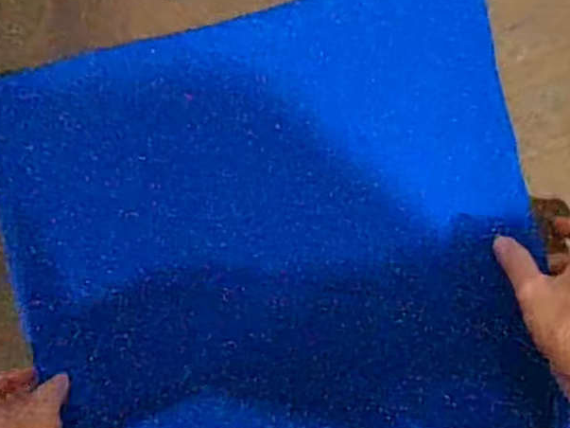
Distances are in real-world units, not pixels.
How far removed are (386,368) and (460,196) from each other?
16.8 cm

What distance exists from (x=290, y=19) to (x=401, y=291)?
0.275 metres

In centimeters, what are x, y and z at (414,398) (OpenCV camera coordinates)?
(11.5, 16.3, 62.1)

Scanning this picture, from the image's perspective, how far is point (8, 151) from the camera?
666 mm

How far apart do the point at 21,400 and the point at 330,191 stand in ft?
1.062

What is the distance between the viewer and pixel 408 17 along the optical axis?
0.680m

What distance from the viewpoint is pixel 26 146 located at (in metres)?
0.665

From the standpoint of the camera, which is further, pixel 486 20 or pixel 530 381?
pixel 486 20

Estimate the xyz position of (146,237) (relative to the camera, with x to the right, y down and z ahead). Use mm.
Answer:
(-125, 22, 656)

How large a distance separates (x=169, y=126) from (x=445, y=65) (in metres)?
0.259

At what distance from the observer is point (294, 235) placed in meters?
0.669

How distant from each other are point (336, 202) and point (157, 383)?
0.759ft

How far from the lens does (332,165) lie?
2.225 feet

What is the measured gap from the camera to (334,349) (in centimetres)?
64.6

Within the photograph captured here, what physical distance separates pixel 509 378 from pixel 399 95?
27.2 centimetres

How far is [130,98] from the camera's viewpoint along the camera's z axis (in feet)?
2.242

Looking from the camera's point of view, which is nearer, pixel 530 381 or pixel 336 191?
pixel 530 381

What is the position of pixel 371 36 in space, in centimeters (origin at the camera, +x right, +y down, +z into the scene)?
(8.2, -16.3, 68.6)

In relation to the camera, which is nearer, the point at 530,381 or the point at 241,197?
the point at 530,381

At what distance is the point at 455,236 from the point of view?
0.639 meters

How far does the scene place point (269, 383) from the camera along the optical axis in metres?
0.640
